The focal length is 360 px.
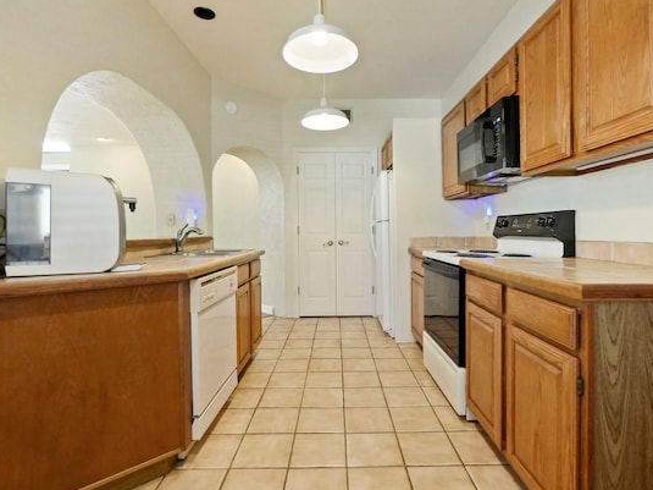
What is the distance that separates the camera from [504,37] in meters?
2.52

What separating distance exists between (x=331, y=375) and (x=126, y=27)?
2650 millimetres

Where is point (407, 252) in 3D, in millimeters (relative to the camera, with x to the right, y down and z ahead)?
(784, 75, 3387)

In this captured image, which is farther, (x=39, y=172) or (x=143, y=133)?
(x=143, y=133)

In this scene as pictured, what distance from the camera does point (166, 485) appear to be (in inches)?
58.8

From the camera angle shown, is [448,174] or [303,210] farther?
[303,210]

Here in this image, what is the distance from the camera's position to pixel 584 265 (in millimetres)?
1480

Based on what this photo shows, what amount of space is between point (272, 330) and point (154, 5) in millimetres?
2963

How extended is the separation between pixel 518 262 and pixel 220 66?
3180 millimetres

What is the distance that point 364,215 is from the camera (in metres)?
4.38

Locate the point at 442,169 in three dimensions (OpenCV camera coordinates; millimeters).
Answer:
(1109, -714, 3346)

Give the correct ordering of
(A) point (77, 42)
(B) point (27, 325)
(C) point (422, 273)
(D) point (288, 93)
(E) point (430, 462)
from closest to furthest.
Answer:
(B) point (27, 325) < (E) point (430, 462) < (A) point (77, 42) < (C) point (422, 273) < (D) point (288, 93)

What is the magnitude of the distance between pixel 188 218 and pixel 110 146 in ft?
11.2

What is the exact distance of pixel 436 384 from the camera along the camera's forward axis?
92.8 inches

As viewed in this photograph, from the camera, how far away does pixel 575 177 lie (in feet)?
6.29

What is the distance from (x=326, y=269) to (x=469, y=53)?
269cm

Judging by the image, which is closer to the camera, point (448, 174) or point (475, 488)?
point (475, 488)

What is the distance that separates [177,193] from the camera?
3369 mm

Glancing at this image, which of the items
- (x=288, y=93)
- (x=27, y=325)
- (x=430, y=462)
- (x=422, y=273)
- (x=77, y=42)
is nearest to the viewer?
(x=27, y=325)

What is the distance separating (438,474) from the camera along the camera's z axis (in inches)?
57.7

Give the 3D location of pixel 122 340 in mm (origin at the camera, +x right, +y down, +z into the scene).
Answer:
(-796, 377, 1427)

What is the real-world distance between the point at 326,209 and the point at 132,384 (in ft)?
10.6

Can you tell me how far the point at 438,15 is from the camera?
2.56 meters
